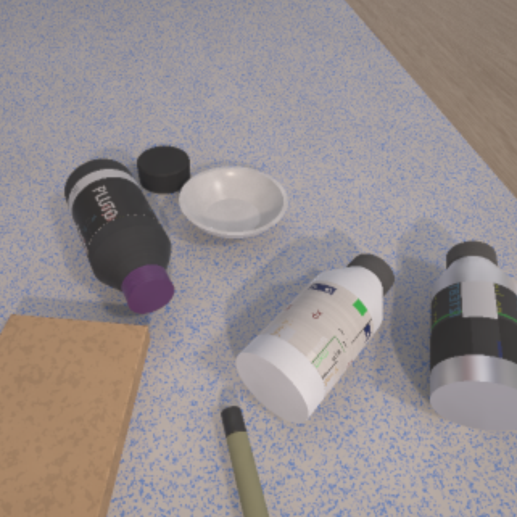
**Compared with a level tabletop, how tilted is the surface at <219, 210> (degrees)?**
1

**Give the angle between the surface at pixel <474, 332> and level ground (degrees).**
28

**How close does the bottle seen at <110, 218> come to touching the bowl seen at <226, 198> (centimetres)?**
2.1

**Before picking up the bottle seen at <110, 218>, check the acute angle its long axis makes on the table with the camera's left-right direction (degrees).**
60

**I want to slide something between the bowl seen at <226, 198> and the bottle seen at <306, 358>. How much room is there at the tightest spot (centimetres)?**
5.7

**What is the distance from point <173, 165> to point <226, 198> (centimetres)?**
5.5

